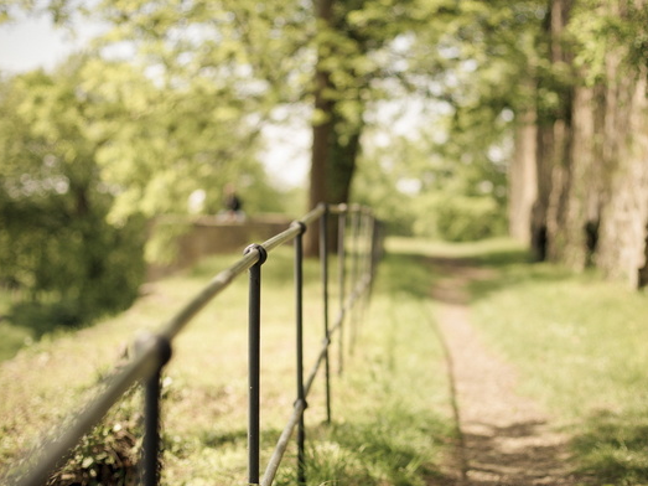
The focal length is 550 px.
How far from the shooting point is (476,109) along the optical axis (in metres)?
11.0

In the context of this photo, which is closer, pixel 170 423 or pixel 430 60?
pixel 170 423

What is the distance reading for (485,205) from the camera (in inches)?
1139

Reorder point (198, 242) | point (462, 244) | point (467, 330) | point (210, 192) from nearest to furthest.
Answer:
1. point (467, 330)
2. point (210, 192)
3. point (198, 242)
4. point (462, 244)

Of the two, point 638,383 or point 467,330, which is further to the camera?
point 467,330

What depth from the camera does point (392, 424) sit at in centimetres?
414

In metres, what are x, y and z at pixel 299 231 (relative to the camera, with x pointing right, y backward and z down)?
(-0.14, -3.10, -0.07)

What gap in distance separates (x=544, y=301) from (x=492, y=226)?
73.1 ft

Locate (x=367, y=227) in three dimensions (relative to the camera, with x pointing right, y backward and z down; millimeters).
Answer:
(579, -7270, -205)

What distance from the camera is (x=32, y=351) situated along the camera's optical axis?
7445 mm

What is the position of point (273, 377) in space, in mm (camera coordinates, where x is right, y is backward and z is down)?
(-486, -5380, 1302)

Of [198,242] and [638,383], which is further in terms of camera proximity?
[198,242]

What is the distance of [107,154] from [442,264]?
1018cm

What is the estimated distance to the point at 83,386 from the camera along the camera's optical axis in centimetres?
481

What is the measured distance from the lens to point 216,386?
5.21m

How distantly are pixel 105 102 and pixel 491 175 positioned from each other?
24028 millimetres

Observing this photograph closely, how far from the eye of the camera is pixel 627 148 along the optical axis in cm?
899

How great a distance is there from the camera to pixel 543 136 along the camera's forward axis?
53.9ft

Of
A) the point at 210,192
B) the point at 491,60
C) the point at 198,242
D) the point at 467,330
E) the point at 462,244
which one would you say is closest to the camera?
the point at 467,330

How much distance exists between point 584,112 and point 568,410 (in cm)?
877

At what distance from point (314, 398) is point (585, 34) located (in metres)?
5.71

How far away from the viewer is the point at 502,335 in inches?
285

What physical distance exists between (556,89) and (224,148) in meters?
7.82
